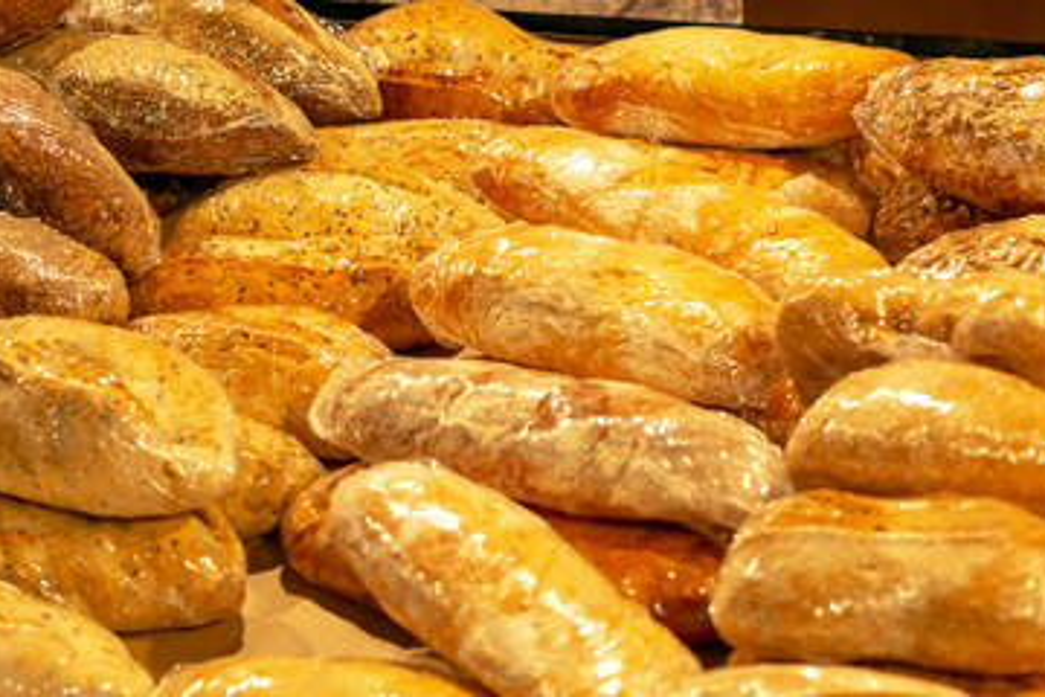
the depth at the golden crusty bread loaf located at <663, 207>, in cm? 170.6 cm
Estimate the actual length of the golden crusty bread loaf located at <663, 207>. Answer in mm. 277 mm
